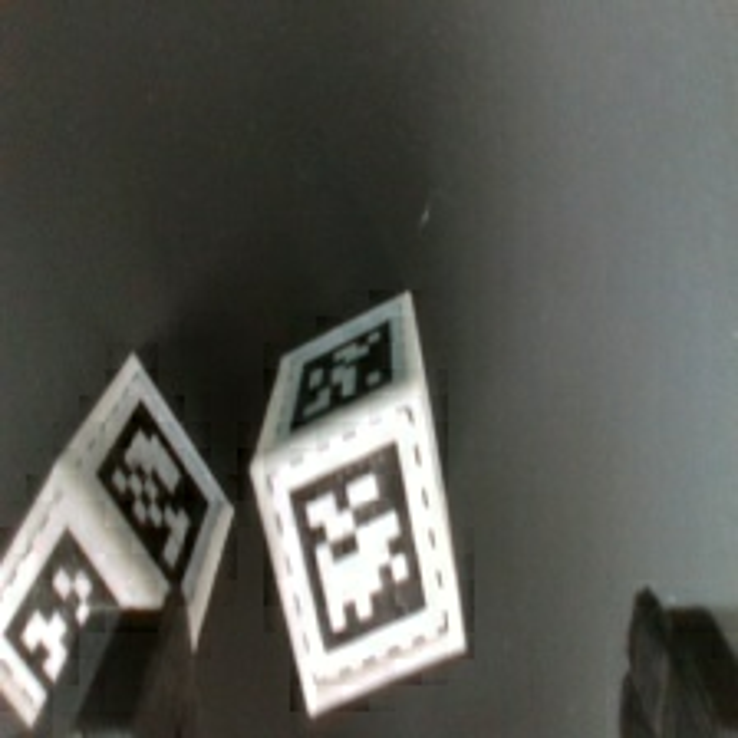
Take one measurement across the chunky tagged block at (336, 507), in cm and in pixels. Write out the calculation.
True span ≈ 3.1 cm
Edge pixels: (266, 520), (442, 490)
Span in pixels = √((442 - 266)² + (520 - 490)²) = 179 px
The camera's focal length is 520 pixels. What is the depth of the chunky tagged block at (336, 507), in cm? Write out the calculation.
Depth = focal length · true span / span in pixels = 520 · 3.1 / 179 = 9.0 cm
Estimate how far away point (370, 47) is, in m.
0.11
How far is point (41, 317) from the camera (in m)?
0.12
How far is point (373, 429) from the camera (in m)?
0.09
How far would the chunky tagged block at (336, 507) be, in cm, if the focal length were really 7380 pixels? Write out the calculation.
Depth = focal length · true span / span in pixels = 7380 · 3.1 / 179 = 127.8 cm
